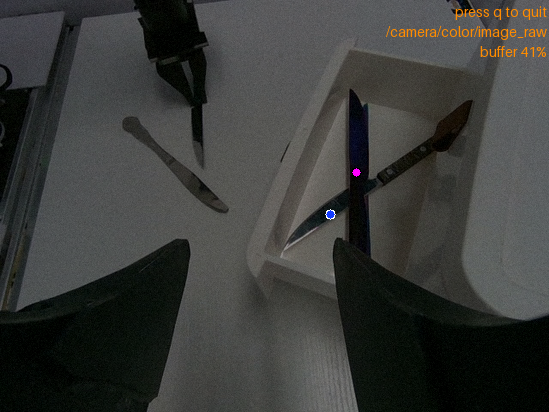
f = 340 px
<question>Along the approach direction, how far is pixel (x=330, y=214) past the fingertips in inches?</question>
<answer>Roughly 4.8 in</answer>
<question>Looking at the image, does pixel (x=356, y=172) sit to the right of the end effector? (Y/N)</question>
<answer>Y</answer>
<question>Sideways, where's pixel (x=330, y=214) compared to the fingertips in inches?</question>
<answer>2.3 in to the right</answer>
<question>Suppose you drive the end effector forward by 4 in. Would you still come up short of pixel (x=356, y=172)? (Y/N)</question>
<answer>Y</answer>
